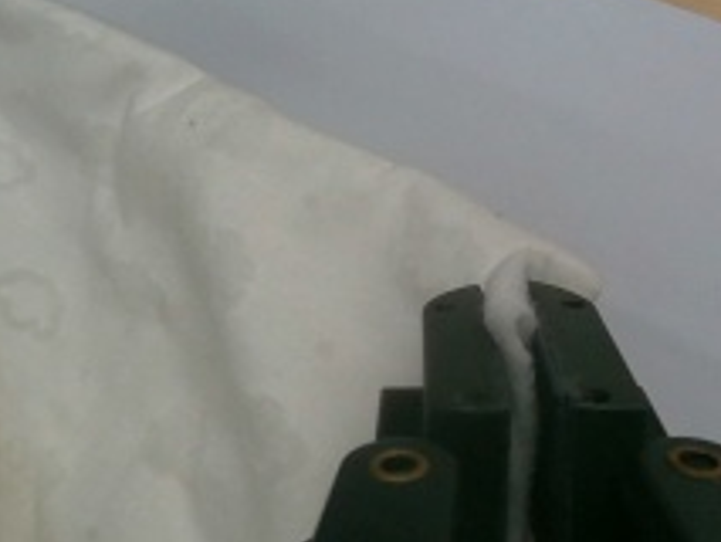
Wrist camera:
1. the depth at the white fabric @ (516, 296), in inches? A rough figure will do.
4
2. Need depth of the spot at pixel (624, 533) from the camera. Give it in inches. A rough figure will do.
3
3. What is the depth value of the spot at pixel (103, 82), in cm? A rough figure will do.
19
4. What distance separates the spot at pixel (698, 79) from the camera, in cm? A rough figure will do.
27
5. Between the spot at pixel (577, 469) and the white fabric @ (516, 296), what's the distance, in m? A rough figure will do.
0.03
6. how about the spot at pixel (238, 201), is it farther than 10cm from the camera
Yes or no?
Yes
